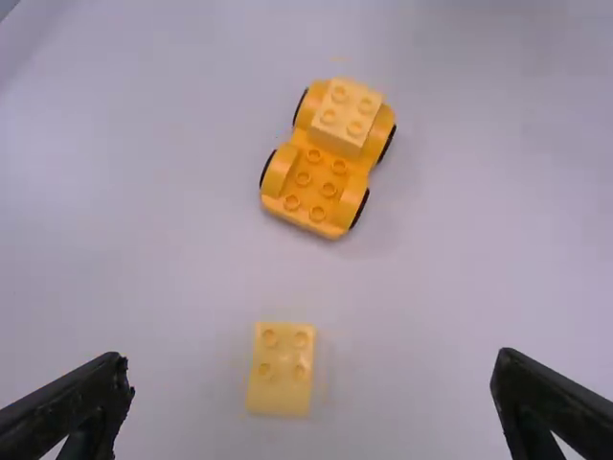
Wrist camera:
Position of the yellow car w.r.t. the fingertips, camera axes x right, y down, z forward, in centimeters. 0.3, -6.5, 12.3
